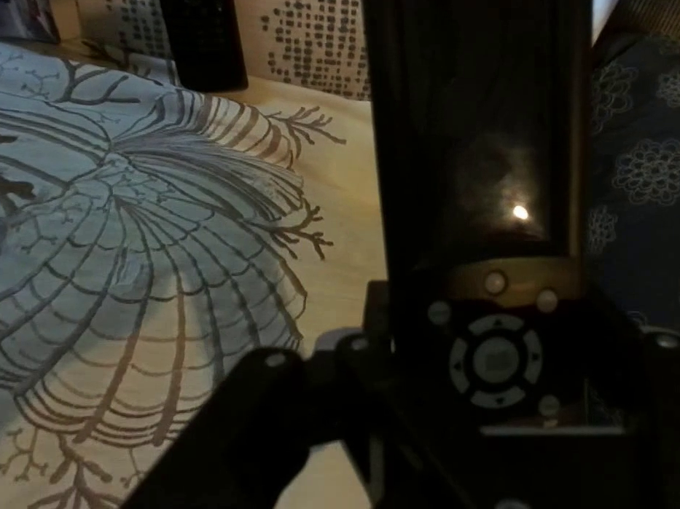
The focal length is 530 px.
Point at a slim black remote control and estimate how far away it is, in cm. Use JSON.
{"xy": [199, 12], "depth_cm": 40.3}
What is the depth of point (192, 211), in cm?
33.2
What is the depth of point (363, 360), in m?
0.117
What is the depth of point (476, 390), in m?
0.151
